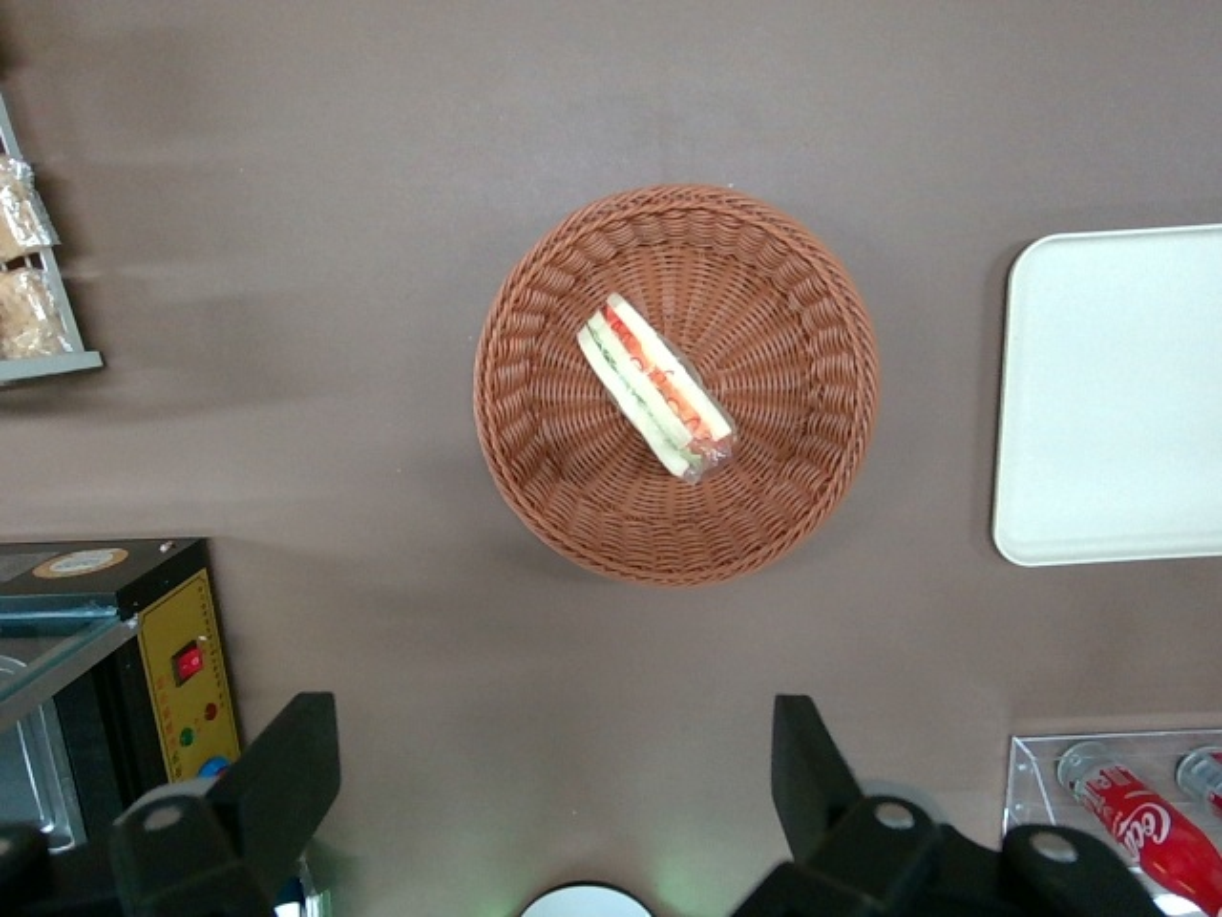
If both were equally far from the lens, would the sandwich block less of the view behind it than the basket near [556, 488]?
yes

The left gripper takes the basket near [556, 488] and the right gripper takes the sandwich, both held across their width. Which gripper is closed further, right arm or left arm?
right arm

